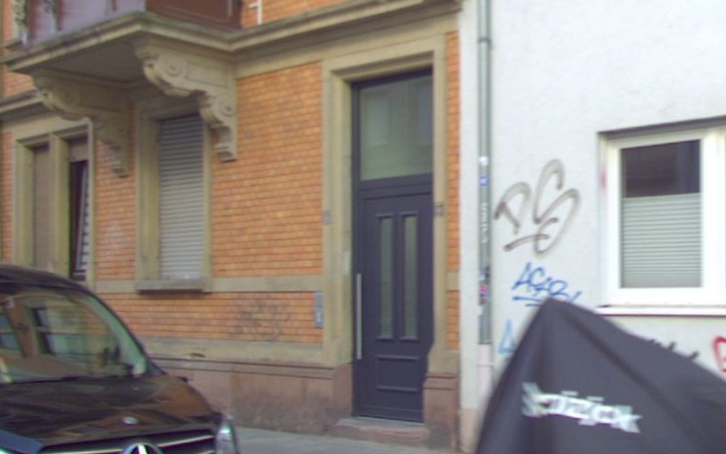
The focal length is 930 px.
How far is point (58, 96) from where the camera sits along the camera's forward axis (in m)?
11.4

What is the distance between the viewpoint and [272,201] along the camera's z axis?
9.82m

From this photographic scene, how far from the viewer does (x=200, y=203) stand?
1107cm

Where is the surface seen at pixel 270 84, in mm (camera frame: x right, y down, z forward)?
(-891, -1411, 9905)

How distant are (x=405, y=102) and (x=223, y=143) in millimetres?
1956

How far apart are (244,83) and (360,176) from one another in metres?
1.82

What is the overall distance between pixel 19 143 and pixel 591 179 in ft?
31.3

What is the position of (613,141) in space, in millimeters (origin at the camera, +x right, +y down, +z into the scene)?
(1925, -653, 6991)

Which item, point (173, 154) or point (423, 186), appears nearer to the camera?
point (423, 186)

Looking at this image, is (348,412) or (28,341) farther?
(348,412)

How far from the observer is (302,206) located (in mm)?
9477

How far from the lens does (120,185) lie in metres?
12.0

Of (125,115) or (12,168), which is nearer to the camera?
(125,115)

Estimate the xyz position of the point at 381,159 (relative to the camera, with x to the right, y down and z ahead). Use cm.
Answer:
(21, -67, 964)

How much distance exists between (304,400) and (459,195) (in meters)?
2.62

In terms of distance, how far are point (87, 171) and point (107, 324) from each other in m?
7.73

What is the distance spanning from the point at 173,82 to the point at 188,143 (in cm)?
142

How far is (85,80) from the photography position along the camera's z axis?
38.0 feet

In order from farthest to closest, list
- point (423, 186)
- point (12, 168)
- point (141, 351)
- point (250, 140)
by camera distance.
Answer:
1. point (12, 168)
2. point (250, 140)
3. point (423, 186)
4. point (141, 351)

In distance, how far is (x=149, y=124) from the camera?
38.4ft

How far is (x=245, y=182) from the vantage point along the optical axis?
10.2 meters

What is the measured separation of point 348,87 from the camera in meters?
9.24

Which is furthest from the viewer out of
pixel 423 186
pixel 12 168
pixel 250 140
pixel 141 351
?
pixel 12 168
